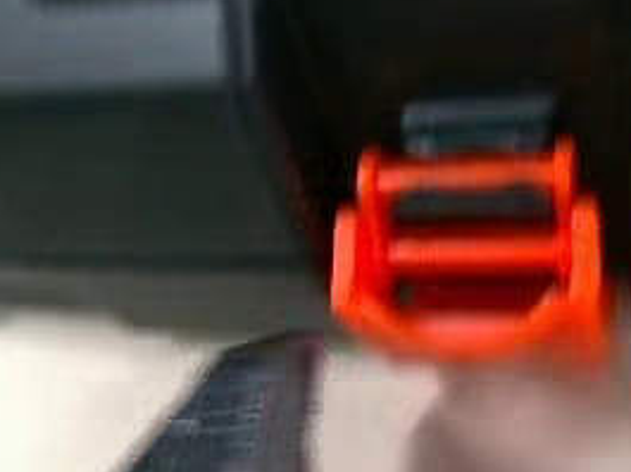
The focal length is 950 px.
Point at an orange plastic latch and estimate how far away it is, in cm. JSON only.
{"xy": [434, 289], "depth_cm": 10.6}
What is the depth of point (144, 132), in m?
0.092
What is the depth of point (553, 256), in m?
0.097
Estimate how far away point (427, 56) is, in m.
0.093
